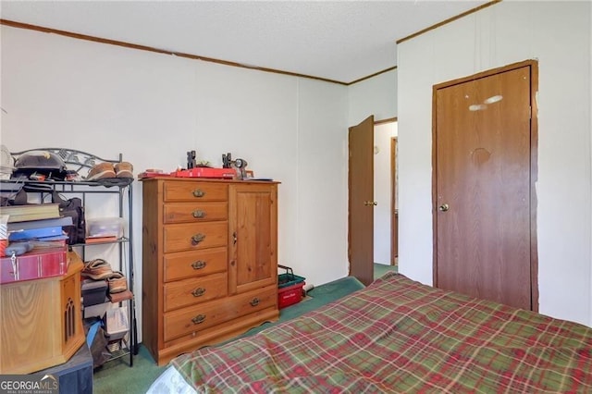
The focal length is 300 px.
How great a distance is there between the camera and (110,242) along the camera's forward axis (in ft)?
6.75

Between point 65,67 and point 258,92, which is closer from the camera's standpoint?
point 65,67

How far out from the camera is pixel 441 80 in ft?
7.75

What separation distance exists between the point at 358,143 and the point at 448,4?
169cm

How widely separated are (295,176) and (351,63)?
1302 millimetres

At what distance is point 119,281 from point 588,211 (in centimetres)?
294

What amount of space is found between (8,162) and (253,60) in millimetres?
2023

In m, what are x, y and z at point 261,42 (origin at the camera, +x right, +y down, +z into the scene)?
(-0.29, -1.29, 2.50)

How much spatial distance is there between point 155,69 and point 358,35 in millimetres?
1688

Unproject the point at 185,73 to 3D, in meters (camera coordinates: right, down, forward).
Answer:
(-0.97, -1.08, 2.64)

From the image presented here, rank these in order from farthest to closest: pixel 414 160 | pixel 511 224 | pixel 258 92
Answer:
pixel 258 92
pixel 414 160
pixel 511 224

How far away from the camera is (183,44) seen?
2.47m

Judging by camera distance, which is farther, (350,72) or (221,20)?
(350,72)

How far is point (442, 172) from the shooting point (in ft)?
7.73

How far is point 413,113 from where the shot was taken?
8.36ft

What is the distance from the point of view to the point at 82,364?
4.39 feet

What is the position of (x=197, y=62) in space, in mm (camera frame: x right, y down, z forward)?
(-884, -1207, 2703)

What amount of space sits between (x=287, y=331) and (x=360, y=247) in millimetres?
2598

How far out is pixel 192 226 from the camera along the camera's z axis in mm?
2178

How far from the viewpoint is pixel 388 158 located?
4793 millimetres

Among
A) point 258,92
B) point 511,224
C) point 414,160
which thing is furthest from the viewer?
point 258,92

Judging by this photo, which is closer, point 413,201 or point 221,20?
point 221,20

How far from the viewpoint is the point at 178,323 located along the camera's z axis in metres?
2.12
